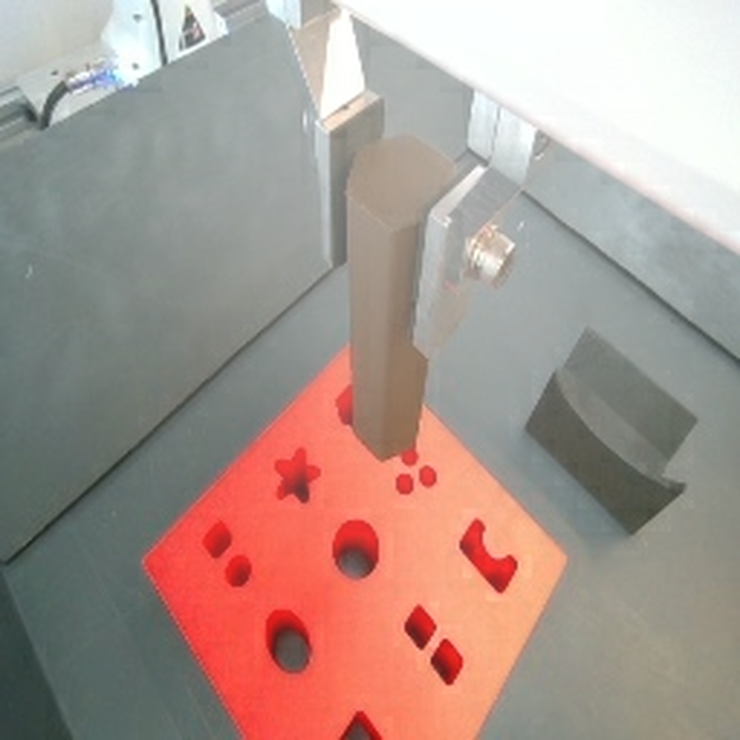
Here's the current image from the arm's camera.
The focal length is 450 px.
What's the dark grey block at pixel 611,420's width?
about 14.8 cm

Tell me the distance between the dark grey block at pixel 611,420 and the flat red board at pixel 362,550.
about 27.3 cm

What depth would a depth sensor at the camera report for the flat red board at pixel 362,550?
about 38.8 cm

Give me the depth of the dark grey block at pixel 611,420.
about 45.6 cm

